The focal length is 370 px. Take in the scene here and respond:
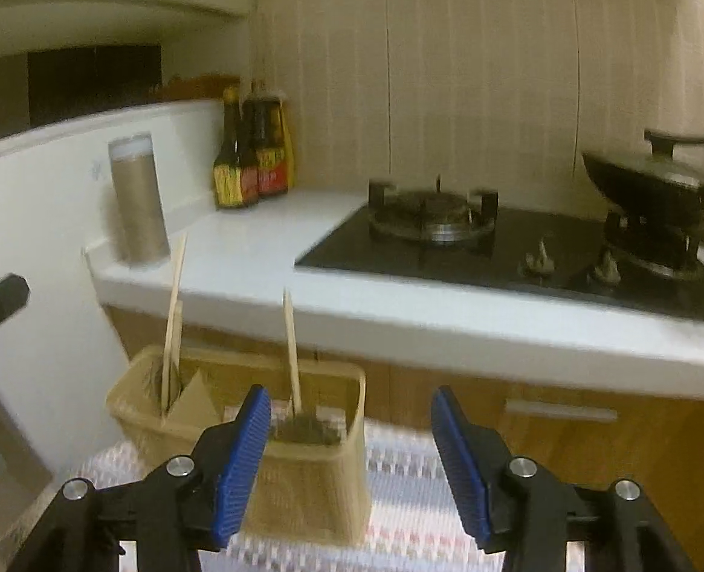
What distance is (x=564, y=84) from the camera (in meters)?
0.656

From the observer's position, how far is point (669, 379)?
0.924 feet

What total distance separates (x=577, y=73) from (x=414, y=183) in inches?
19.63

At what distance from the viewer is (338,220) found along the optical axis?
2.197 feet

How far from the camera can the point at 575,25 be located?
57.8cm

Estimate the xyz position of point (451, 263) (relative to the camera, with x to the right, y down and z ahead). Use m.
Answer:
(0.128, -0.030, 0.472)

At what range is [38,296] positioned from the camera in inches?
16.11

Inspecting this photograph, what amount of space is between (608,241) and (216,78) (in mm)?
909

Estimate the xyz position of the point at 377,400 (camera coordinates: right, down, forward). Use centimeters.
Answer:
(3.1, 13.8, 43.6)

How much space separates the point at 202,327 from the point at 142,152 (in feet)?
0.881

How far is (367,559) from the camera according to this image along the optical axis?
9.49 inches

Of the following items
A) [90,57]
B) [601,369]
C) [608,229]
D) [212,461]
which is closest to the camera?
[212,461]

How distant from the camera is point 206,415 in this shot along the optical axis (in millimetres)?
267

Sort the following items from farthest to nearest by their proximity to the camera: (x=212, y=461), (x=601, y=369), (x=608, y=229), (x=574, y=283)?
(x=608, y=229) > (x=574, y=283) > (x=601, y=369) > (x=212, y=461)

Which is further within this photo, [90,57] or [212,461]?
[90,57]

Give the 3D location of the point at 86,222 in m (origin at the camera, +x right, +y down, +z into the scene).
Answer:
(-0.430, -0.109, 0.487)

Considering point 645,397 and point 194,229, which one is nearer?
point 645,397

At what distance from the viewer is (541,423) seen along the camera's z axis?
14.88 inches

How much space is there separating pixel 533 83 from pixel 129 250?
876 millimetres

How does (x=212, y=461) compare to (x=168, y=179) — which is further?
(x=168, y=179)

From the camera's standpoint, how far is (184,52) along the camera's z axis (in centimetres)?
86.7

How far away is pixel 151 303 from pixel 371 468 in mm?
371

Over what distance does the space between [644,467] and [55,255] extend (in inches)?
36.39
